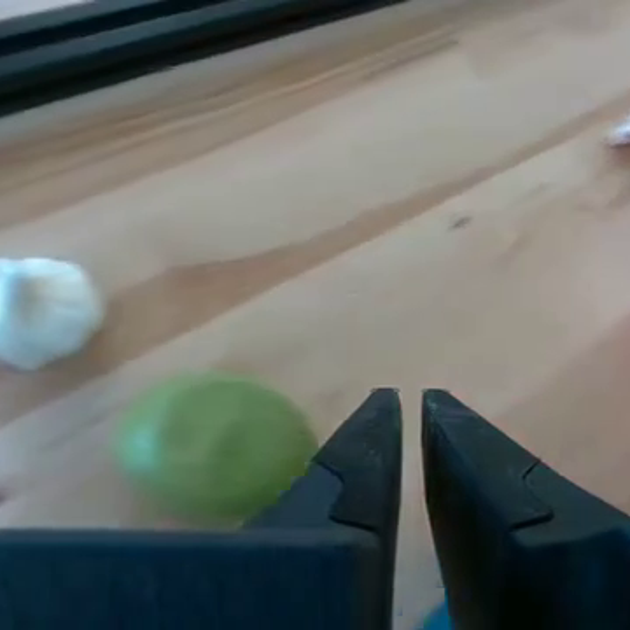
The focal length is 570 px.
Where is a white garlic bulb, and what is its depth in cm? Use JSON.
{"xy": [35, 307], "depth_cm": 16.6}
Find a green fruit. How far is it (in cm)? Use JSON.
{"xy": [214, 445], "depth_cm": 15.2}
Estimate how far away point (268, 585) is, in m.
0.035
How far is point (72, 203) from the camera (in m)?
0.192
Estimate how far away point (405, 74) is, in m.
0.259
